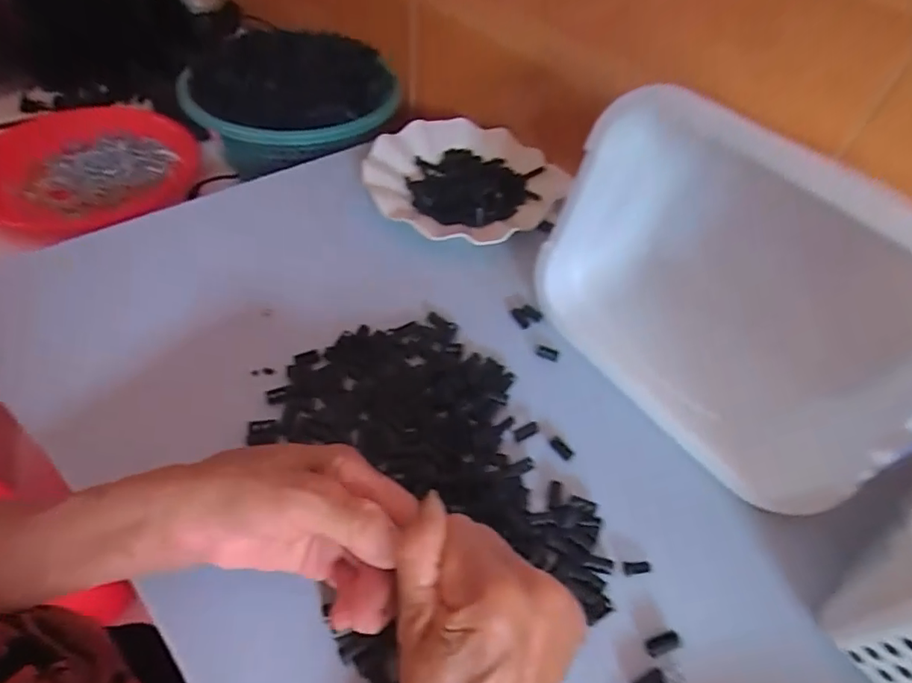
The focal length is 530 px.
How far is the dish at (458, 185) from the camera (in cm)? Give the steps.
Endpoints: (360, 164), (567, 191)
Actual size ≈ 20.2 cm
Size in the image = √((567 − 360)² + (191 − 164)²) = 209 px
Distance = focal length × actual size / size in the image = 530 × 20.2 / 209 = 51.2 cm
